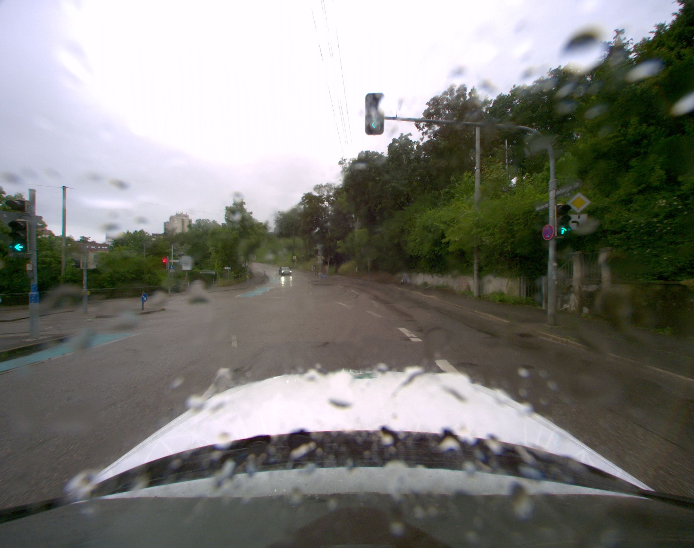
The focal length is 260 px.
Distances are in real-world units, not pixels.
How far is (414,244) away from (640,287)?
14.0 m

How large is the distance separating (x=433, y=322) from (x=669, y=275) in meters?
5.44

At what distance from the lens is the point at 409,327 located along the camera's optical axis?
7.39m

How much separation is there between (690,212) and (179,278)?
1447 inches

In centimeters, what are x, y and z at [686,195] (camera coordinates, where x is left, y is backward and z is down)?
(-773, -600, -175)

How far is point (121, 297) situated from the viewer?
22208mm

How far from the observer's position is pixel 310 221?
5186cm

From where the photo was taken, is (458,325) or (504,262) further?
(504,262)

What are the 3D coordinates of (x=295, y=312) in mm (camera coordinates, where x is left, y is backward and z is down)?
(2322, -10644, 1603)

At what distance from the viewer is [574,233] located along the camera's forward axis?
9.81 m

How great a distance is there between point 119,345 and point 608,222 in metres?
13.2

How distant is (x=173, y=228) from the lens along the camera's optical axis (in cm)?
7730

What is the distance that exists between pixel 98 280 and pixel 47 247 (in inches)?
164

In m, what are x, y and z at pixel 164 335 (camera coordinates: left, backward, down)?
(5.20, -7.22, 1.74)

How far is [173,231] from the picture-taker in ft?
254

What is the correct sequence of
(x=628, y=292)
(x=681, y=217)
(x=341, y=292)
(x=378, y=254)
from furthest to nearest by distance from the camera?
(x=378, y=254) > (x=341, y=292) > (x=628, y=292) > (x=681, y=217)

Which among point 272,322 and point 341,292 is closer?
point 272,322

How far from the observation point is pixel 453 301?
12.5 metres

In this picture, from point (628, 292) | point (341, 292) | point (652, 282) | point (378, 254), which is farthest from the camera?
point (378, 254)

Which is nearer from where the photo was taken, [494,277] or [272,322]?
[272,322]

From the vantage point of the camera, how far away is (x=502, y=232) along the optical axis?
1124 cm

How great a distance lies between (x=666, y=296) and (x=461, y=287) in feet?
34.6

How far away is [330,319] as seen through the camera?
28.6ft
